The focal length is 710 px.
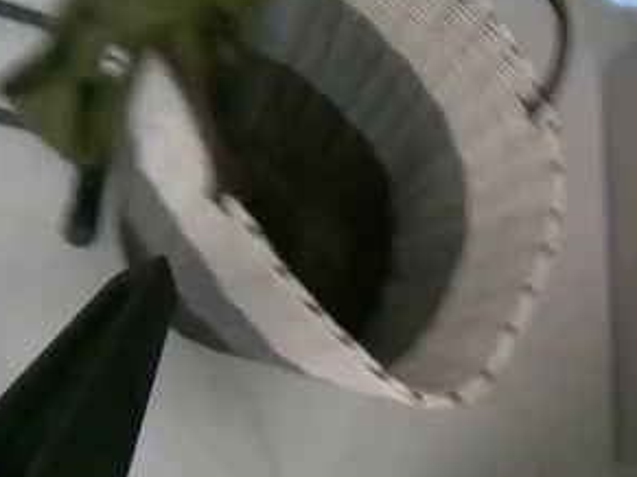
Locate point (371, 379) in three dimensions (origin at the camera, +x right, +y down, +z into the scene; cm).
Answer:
(4.3, 11.4, 56.0)

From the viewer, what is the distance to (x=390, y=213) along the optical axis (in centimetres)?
90.1

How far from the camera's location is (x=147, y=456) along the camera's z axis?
0.884 metres

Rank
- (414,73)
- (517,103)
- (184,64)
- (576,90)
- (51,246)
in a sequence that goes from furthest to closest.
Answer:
1. (576,90)
2. (51,246)
3. (414,73)
4. (517,103)
5. (184,64)

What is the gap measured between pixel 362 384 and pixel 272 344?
11.6 centimetres

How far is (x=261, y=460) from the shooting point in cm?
93.7

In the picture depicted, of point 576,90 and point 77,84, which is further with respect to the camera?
point 576,90

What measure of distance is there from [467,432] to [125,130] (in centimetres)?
70.3

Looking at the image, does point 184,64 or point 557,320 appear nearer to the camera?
point 184,64

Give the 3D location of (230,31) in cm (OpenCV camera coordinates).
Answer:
(-6.7, -16.2, 58.1)

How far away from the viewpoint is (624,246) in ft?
4.071

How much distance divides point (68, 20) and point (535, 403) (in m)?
0.894

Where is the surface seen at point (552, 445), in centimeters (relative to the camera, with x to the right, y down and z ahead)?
(38.5, 34.0, 110.9)

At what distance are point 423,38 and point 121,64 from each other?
337 millimetres

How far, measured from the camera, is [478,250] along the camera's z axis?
2.371 feet

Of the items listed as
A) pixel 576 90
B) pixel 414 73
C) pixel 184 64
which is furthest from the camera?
pixel 576 90

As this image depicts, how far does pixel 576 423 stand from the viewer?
1.140 metres

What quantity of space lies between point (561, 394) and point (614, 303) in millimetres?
213

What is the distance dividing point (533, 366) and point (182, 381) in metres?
0.573

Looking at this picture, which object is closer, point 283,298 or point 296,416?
point 283,298

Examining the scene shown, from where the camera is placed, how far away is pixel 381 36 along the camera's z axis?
79.1 cm

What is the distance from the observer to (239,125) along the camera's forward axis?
99.9cm

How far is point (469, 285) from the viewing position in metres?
0.707
